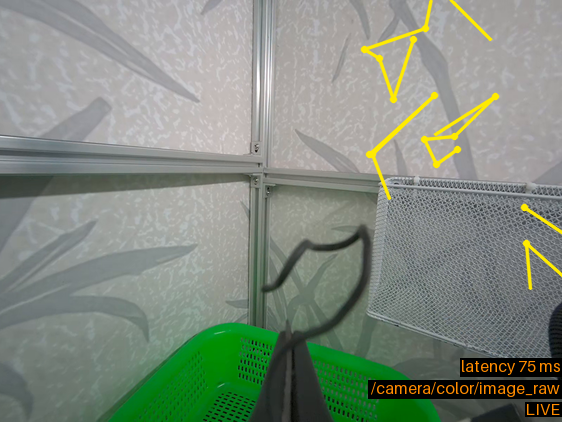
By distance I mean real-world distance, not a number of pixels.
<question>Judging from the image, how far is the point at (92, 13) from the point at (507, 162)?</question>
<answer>Estimated: 540 millimetres.</answer>
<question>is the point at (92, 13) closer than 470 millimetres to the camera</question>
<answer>yep</answer>
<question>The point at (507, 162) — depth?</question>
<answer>It's 316 millimetres away.</answer>
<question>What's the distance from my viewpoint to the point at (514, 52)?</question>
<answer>Maybe 299 millimetres.</answer>
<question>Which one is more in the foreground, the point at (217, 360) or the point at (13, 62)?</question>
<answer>I'd say the point at (13, 62).</answer>
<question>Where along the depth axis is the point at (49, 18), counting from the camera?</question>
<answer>Its depth is about 238 millimetres.</answer>
